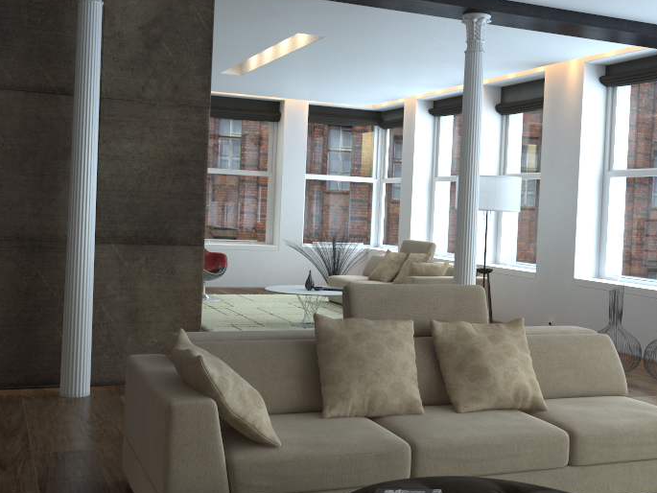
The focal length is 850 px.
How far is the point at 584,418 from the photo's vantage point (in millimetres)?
3947

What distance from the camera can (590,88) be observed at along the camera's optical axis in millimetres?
9074

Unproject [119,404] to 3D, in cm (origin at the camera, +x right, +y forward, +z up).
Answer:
(-134, 551, -101)

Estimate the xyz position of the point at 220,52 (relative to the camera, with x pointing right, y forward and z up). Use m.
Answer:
(-1.21, 9.46, 2.17)

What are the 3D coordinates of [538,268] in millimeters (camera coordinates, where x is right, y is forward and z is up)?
(2413, 9725, -247)

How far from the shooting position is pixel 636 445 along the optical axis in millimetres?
3895

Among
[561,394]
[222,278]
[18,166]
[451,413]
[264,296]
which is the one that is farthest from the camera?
[222,278]

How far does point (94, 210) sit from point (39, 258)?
536mm

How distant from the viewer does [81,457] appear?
437 cm

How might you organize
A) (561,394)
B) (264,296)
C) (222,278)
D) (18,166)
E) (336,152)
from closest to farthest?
(561,394)
(18,166)
(264,296)
(222,278)
(336,152)

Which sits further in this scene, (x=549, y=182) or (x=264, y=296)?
(x=264, y=296)

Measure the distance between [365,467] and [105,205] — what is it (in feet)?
10.8

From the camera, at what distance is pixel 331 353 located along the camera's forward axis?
152 inches

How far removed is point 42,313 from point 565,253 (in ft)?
18.7

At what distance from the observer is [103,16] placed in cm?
587

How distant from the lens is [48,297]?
585 cm

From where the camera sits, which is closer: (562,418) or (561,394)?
(562,418)

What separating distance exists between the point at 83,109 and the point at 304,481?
10.7 ft

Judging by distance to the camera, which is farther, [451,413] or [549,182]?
[549,182]

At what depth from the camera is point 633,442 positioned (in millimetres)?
3884

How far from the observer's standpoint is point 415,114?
498 inches

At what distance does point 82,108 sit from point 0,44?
2.34 ft

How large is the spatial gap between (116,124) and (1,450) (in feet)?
8.00
